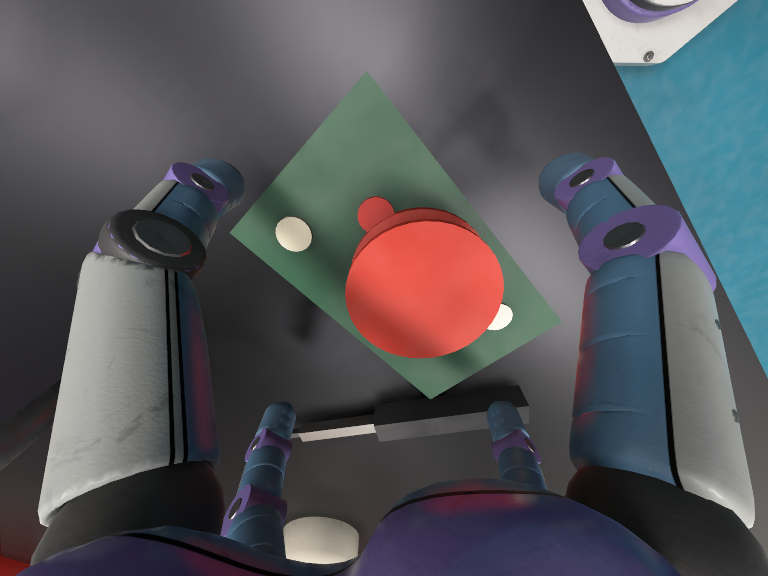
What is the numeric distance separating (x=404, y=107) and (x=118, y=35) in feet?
0.484

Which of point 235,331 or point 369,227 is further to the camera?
point 235,331

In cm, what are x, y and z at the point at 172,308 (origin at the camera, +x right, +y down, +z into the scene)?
(-4.6, 0.4, 6.4)

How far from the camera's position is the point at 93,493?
0.042 metres

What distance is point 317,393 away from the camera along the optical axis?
0.267m

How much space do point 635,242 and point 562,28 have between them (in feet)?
0.457

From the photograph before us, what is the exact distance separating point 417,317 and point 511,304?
0.075m

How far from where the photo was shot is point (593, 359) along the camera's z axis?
0.194 ft

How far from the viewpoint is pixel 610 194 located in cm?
8.8

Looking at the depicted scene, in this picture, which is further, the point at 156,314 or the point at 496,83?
the point at 496,83

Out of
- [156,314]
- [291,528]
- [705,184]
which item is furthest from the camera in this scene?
[705,184]

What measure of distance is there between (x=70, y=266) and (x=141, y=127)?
12.3 centimetres

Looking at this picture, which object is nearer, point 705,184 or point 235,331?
point 235,331

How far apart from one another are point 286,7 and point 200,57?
0.168 feet

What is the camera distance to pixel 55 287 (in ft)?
0.715

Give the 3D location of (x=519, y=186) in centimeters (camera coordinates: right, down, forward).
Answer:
(8.2, -6.2, 17.8)

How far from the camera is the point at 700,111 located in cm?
91.8

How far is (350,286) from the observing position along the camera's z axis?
16.5 cm

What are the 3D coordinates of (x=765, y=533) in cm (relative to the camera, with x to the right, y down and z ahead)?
(48.8, 31.4, 37.5)

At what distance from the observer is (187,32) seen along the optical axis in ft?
0.479

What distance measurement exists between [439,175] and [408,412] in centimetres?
19.6

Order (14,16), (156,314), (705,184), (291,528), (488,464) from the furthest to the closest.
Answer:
(705,184) > (291,528) > (488,464) > (14,16) > (156,314)

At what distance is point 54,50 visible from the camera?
0.150m
